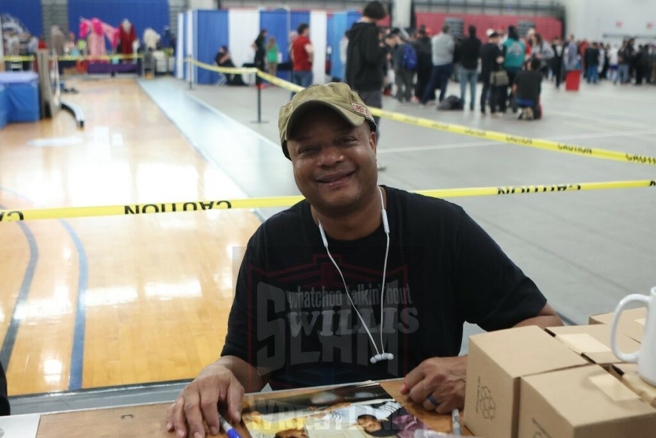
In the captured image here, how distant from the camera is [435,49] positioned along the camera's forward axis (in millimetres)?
13797

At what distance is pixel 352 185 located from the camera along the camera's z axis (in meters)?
1.70

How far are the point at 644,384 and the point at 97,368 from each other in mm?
2774

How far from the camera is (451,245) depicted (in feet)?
5.67

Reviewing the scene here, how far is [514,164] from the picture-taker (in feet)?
25.5

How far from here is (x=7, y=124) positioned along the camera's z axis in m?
12.0

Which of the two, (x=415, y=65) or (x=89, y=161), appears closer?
(x=89, y=161)

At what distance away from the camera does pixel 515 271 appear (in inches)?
66.8

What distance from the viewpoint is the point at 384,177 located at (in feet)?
23.2

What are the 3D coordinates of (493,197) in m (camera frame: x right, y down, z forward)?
(1.59, -0.20, 6.30)

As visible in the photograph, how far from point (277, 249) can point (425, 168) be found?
597cm

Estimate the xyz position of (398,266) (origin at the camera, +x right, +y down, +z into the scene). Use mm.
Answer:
(186, 124, 1729)

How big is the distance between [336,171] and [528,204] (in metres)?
4.76

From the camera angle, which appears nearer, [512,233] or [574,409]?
[574,409]

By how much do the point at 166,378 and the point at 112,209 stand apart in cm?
84

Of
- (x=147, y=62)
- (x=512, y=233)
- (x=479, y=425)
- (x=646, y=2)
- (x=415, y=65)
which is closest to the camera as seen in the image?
(x=479, y=425)

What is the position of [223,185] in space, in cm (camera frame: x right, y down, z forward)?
(-110, -36, 696)

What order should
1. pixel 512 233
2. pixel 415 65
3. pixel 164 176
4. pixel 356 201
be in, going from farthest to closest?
pixel 415 65 → pixel 164 176 → pixel 512 233 → pixel 356 201

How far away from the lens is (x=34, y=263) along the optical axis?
4.72 meters

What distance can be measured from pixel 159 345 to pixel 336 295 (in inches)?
79.8

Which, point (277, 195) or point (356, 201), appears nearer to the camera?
point (356, 201)

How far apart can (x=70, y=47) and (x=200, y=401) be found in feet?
89.1

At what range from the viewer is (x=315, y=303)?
1.72m
